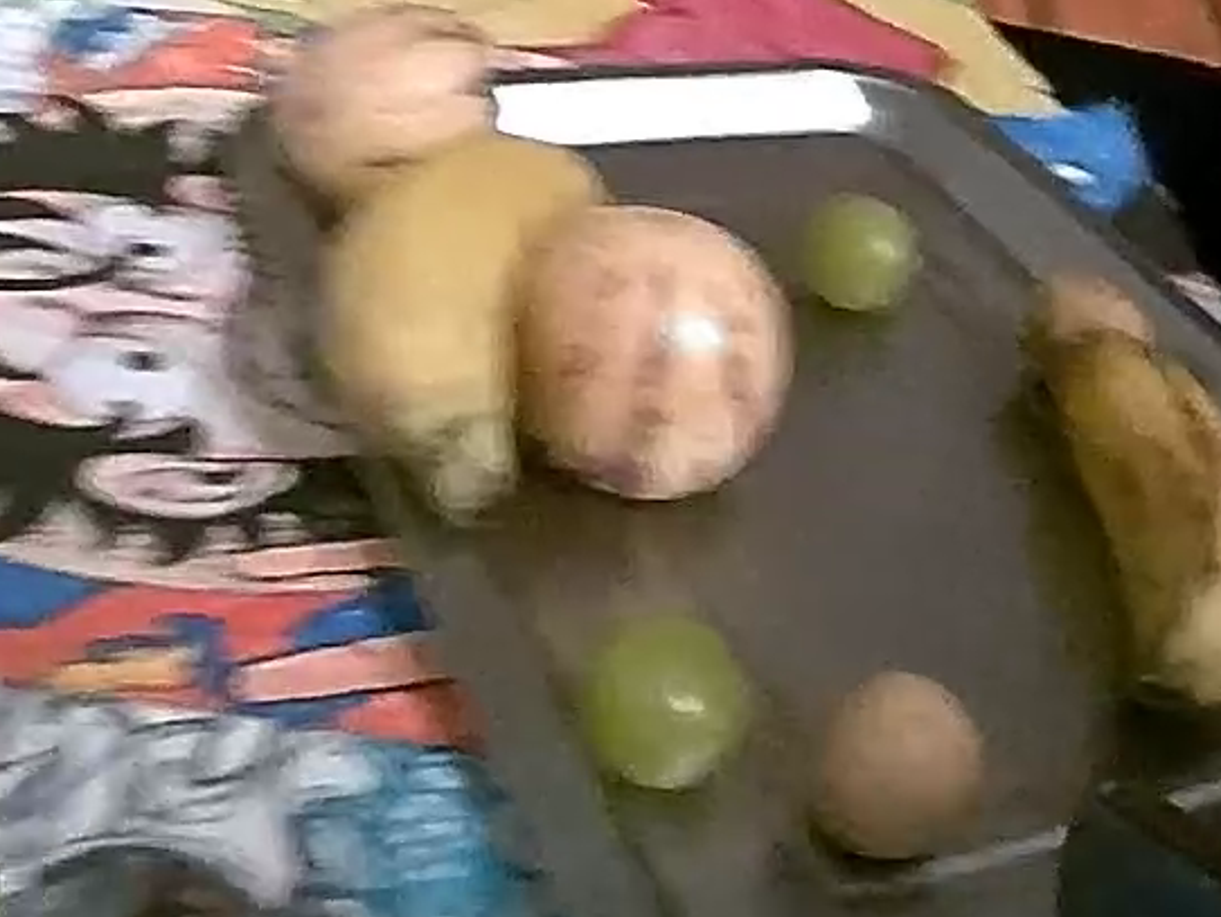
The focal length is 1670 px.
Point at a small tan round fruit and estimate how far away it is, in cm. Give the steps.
Position in the image: (906, 760)
Edges: (890, 861), (915, 675)
Size in pixels = sqrt((915 - 890)**2 + (861 - 675)**2) = 188 px
Physical size ~ 2.7 cm
Distance = focal length * physical size / size in pixels = 1670 * 2.7 / 188 = 24.0 cm
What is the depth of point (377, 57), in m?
0.358
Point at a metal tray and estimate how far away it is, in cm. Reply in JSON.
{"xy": [918, 526], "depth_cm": 31.3}
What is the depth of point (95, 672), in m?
0.242
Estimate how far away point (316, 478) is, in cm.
29.8
